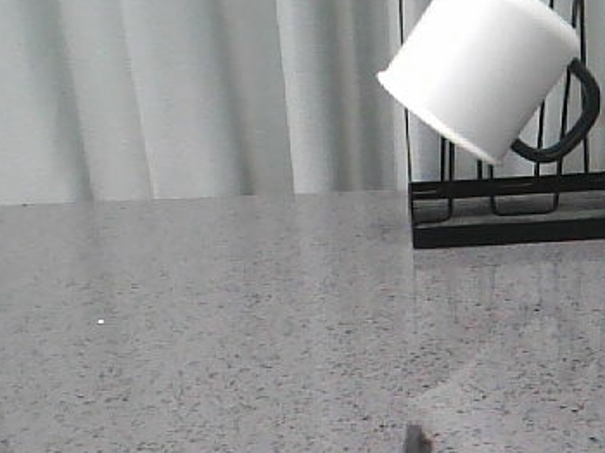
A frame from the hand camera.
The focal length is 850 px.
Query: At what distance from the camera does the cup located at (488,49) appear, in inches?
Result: 18.2 in, roughly.
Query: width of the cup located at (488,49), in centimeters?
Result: Around 8.7 cm across.
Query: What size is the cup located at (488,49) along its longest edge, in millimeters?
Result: Around 122 mm long.
